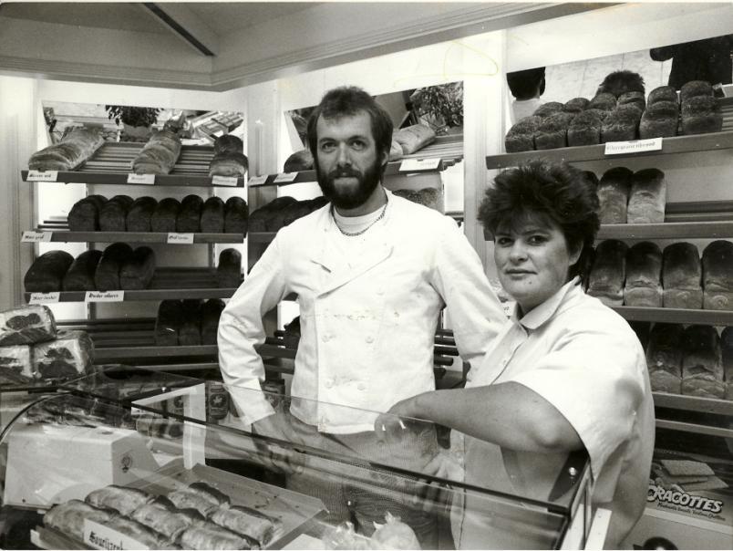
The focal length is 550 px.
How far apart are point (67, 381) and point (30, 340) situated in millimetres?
334

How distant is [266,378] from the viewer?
10.4 ft

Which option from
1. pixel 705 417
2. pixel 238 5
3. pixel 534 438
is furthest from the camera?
pixel 238 5

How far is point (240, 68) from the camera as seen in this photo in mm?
2914

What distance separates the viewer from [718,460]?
2271 mm

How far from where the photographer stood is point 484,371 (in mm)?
1249

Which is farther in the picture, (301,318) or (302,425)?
(301,318)

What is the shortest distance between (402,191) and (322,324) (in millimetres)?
1426

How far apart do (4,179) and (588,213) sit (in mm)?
3367

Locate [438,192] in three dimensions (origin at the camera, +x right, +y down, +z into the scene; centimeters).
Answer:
(37, -42, 282)

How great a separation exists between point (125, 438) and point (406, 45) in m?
1.93

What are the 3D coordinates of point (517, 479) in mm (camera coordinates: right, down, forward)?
(214, 289, 780)

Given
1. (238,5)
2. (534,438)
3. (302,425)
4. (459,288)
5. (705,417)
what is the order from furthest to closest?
(238,5) → (705,417) → (459,288) → (302,425) → (534,438)

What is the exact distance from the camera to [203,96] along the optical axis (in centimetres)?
362

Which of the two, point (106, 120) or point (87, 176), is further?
point (106, 120)

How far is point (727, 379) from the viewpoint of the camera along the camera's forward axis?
6.67 ft

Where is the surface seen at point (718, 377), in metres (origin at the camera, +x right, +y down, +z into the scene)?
(1.30, 0.38, 2.03)

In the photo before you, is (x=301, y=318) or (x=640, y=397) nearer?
(x=640, y=397)

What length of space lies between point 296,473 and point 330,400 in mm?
604

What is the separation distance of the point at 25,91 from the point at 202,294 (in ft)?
5.47

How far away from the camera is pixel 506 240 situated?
1.14 meters

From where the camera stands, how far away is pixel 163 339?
10.5 feet

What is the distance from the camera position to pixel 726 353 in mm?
2121
